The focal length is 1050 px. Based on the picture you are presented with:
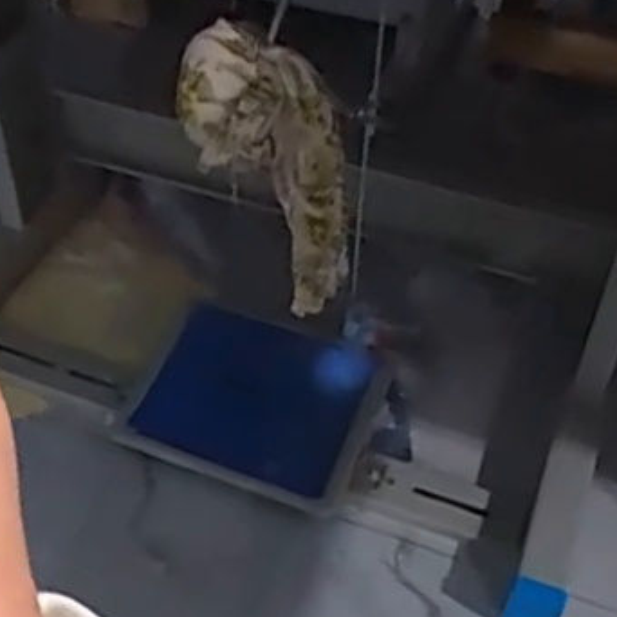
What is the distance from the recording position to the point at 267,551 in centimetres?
115.2

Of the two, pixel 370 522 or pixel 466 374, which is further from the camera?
pixel 466 374

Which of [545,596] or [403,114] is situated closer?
[545,596]

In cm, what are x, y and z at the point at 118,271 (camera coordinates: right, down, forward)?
(-27.4, -5.3, 149.7)

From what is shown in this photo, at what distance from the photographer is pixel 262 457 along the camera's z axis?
130.2cm

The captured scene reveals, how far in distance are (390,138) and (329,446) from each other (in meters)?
0.640

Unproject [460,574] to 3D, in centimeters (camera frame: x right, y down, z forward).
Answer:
(16.5, 28.9, 113.4)

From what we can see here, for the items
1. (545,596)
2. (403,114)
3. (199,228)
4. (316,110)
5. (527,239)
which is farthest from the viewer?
(403,114)

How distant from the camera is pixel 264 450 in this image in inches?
51.20

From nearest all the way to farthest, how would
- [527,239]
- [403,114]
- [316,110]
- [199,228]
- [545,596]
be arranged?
[316,110] < [545,596] < [527,239] < [199,228] < [403,114]

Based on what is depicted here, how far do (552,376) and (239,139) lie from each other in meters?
0.704

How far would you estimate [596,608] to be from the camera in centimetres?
111.6

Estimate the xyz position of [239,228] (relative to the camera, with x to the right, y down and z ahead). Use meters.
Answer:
(-0.095, -0.109, 1.426)

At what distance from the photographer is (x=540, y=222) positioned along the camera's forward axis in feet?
4.071

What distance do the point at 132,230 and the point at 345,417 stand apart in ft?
1.564

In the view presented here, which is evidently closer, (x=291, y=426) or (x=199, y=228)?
(x=291, y=426)

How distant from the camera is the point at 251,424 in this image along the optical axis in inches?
51.40

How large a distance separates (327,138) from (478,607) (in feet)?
1.816

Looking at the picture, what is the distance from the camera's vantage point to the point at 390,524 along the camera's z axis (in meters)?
1.184

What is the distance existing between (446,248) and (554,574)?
409 mm

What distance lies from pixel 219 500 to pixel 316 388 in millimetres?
185

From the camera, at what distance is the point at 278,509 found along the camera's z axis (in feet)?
3.754

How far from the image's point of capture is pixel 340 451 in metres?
1.237
